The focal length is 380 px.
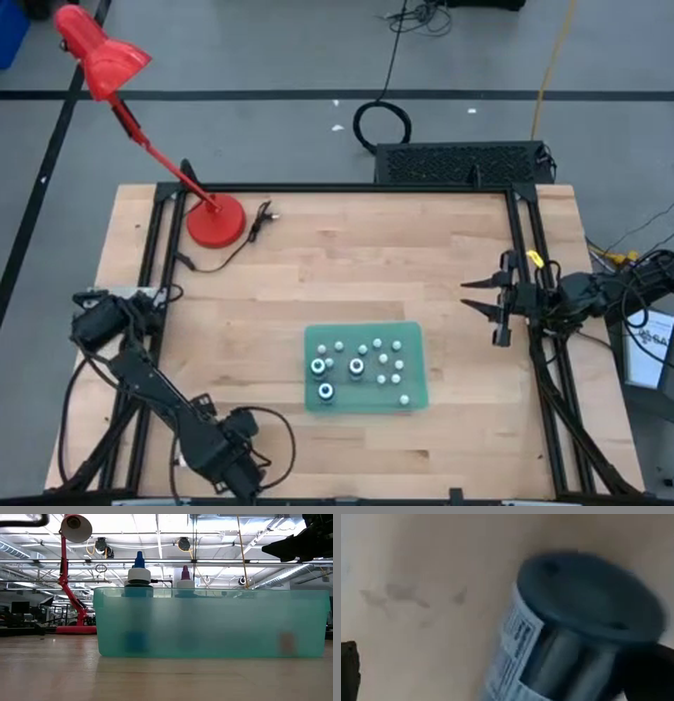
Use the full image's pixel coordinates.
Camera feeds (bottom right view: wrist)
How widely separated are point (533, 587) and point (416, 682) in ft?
0.29

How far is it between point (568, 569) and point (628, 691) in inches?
1.43

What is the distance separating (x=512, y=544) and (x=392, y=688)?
90 millimetres

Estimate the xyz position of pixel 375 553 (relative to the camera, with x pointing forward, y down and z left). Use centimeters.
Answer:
(12.3, -1.8, 4.6)

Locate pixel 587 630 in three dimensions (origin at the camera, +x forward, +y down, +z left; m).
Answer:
(0.090, 0.005, -0.018)

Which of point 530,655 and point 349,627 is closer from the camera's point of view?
point 530,655

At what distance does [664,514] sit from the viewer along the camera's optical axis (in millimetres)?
115

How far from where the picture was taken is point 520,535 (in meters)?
0.12

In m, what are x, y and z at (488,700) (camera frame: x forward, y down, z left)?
(0.111, 0.027, 0.006)

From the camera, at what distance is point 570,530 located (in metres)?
0.12

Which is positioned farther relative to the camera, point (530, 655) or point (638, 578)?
point (638, 578)

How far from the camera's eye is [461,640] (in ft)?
0.48

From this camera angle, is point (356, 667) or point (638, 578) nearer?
point (356, 667)

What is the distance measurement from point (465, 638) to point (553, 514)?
2.32 inches

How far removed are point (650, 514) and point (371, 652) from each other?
0.378ft

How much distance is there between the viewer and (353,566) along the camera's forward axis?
127 millimetres

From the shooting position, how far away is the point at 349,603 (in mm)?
137

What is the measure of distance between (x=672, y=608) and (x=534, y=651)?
0.06 metres

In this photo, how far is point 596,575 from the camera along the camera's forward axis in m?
0.11

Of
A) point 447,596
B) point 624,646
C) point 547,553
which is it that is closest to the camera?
point 624,646

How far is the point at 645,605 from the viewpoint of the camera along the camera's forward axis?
0.354 ft

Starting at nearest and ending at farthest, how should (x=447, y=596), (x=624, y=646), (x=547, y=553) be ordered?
(x=624, y=646) → (x=547, y=553) → (x=447, y=596)

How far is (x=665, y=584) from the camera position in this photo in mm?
129
